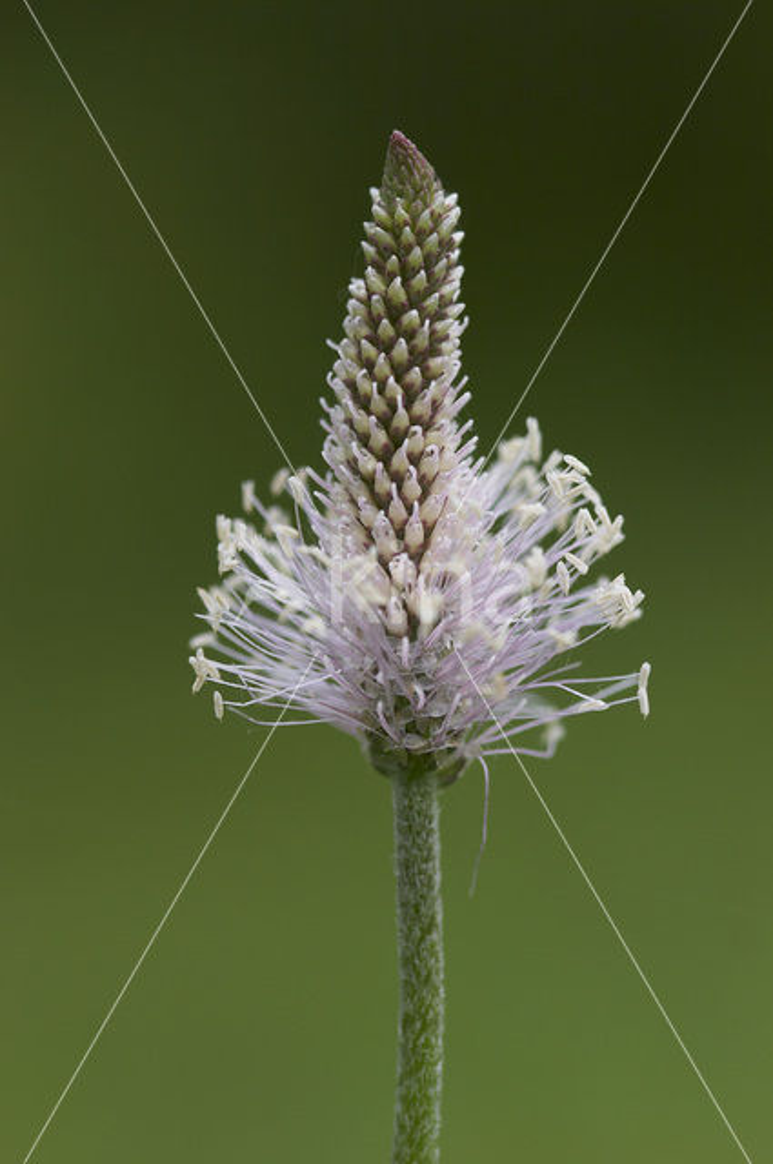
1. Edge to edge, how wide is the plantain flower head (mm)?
I'd say 25 millimetres.
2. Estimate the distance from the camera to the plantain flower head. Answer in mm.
I'd estimate 127 millimetres.
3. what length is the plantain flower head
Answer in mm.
That's around 41 millimetres.
